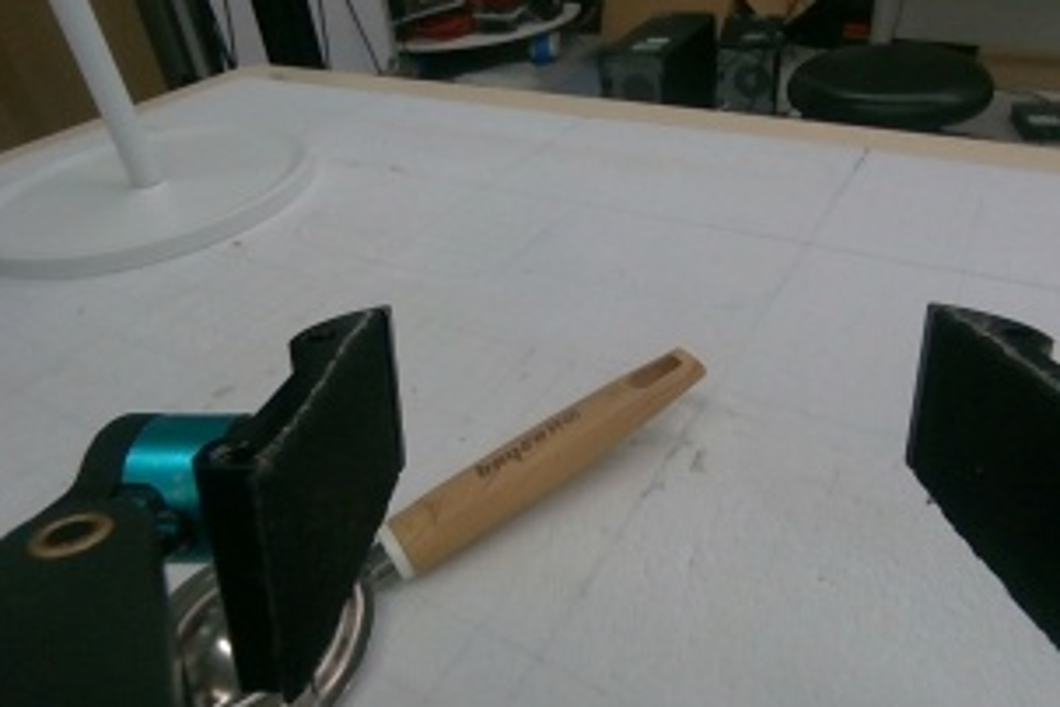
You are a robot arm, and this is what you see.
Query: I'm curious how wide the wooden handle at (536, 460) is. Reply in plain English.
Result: The real width of the wooden handle at (536, 460) is roughly 20 millimeters.
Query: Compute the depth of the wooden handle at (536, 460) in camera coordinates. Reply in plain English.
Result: The estimated depth of the wooden handle at (536, 460) from the camera is 238 millimeters.
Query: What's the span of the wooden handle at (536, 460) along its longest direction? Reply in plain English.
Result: The longest visible dimension of the wooden handle at (536, 460) is 118 millimeters.
